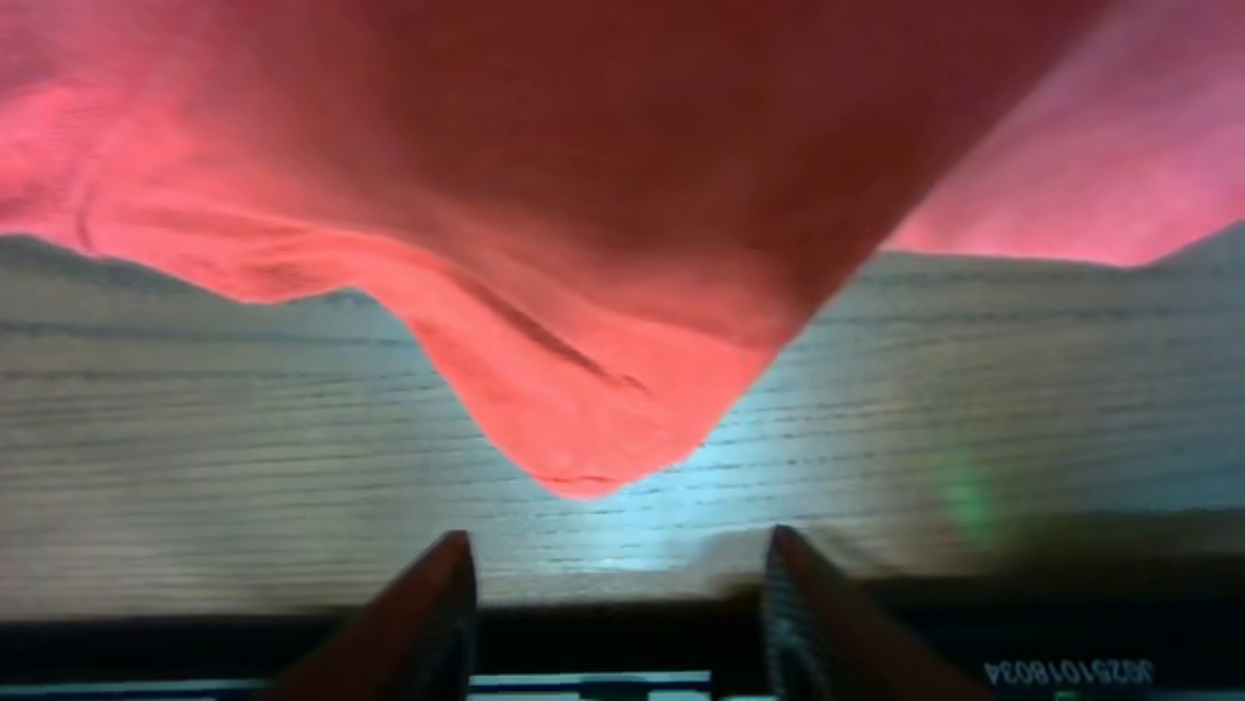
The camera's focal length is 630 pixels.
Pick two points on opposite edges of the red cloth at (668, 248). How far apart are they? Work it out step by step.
Physical span ≈ 22.5 cm
Endpoints: (72, 248), (1175, 248)
Apparent span = 1175 - 72 = 1103 px
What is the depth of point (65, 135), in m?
0.12
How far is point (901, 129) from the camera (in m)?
0.11
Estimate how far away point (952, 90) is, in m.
0.10
